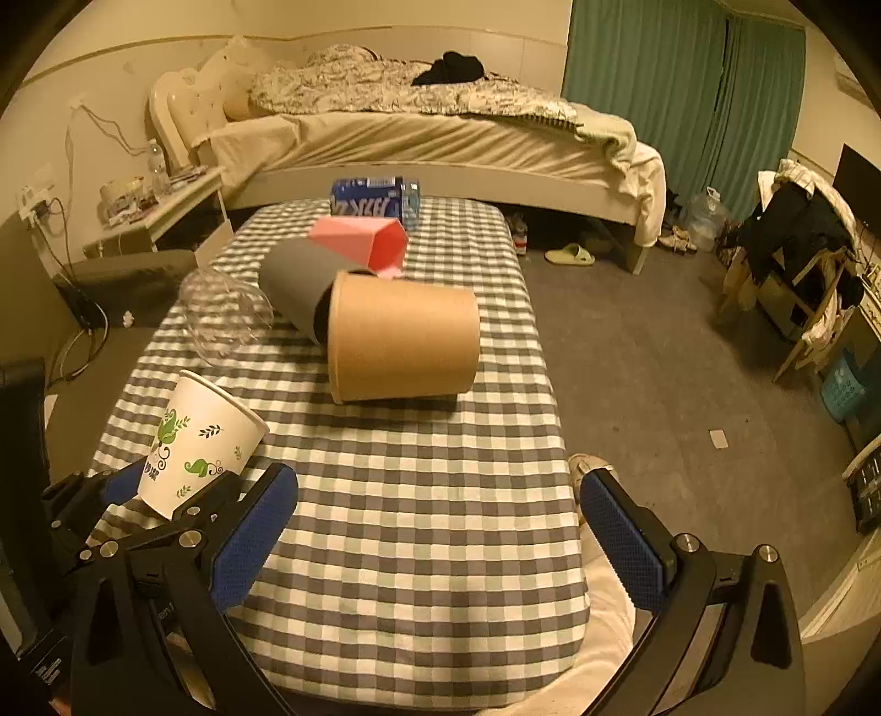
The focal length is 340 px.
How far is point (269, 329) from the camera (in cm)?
28.8
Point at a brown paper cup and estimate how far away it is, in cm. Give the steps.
Pixel: (399, 339)
Endpoints: (328, 337), (479, 337)
Span in the image = 479 - 328 = 151 px
Real span: about 8.9 cm
Distance = focal length * real span / span in the image = 340 * 8.9 / 151 = 20.0 cm
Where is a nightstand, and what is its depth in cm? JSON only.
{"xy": [175, 207], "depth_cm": 73.4}
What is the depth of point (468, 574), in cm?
17.0
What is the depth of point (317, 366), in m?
0.26
